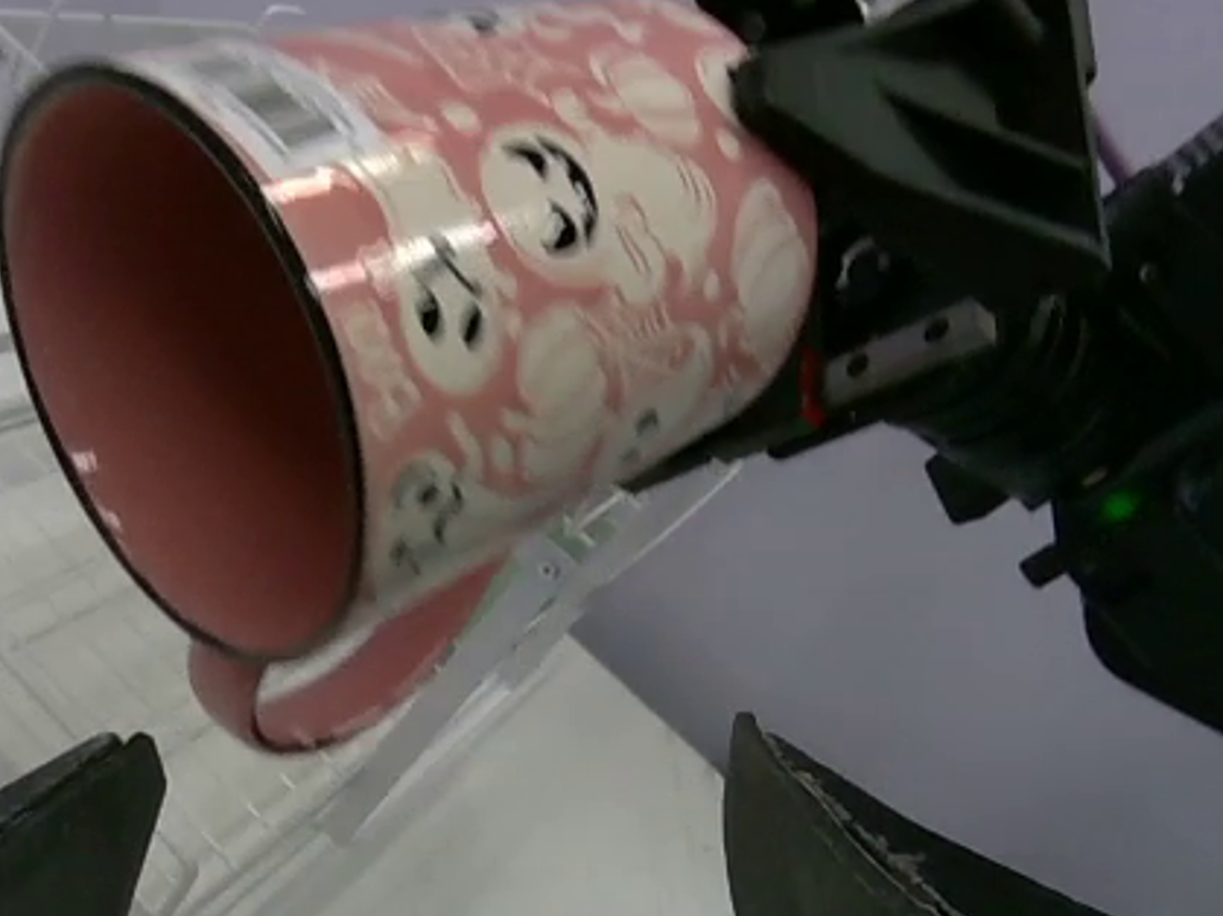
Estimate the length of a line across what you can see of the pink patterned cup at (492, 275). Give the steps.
True span ≈ 12.3 cm
Edge pixels: (65, 464), (765, 155)
Apparent span = √((765 - 65)² + (464 - 155)²) = 765 px
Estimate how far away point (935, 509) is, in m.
0.683
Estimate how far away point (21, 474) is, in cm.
60.9
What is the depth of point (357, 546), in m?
0.142
